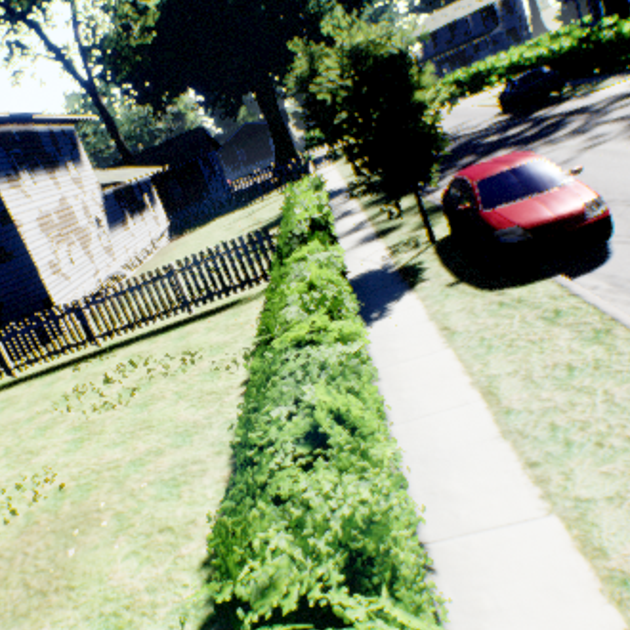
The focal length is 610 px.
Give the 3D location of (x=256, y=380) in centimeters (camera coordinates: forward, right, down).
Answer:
(621, -62, 68)

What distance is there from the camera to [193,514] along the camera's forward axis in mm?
7397

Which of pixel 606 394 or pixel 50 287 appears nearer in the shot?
pixel 606 394

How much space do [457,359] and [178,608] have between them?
196 inches

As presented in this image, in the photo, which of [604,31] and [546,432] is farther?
[604,31]

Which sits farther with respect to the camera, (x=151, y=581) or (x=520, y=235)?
(x=520, y=235)

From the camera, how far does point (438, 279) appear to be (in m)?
12.5

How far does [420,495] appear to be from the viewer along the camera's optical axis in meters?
6.27

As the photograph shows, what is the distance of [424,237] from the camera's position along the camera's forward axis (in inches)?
628

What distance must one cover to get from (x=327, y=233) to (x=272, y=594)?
9.47 meters

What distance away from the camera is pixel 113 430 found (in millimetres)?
10986

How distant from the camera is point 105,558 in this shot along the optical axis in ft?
23.2

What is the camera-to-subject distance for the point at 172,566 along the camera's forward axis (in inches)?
257

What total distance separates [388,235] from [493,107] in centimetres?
2841

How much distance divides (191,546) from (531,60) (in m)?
44.8

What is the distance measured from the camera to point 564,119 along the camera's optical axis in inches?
1034

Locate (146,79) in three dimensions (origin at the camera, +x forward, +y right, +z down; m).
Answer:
(49.73, -14.25, -19.66)

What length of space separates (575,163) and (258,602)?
694 inches

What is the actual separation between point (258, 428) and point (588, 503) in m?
2.81

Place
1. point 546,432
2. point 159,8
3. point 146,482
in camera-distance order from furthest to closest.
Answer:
point 159,8, point 146,482, point 546,432

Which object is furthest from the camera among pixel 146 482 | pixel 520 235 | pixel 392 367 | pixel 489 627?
pixel 520 235

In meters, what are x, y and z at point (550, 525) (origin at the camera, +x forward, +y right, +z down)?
(5.39, 1.89, 1.75)

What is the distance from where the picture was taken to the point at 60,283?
2261 centimetres
